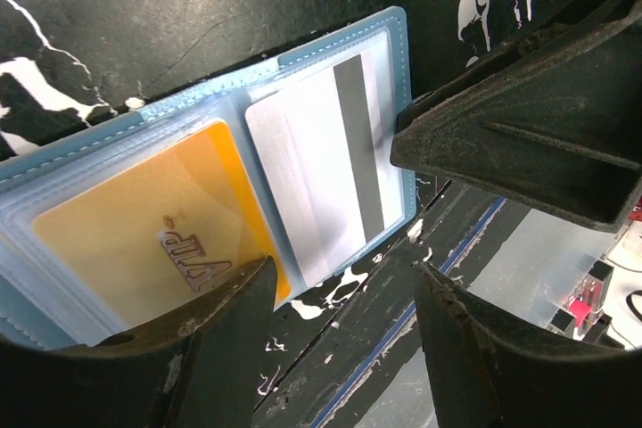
remaining fingertip advance to the greyish printed credit card at pixel (x=318, y=124): 36 millimetres.
the card holder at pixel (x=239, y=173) along-axis distance ahead of gripper: 14 millimetres.
the gold card at pixel (x=163, y=227) z distance from camera: 123 millimetres.
side shift to align with the greyish printed credit card at pixel (x=318, y=124): 8 millimetres to the left.
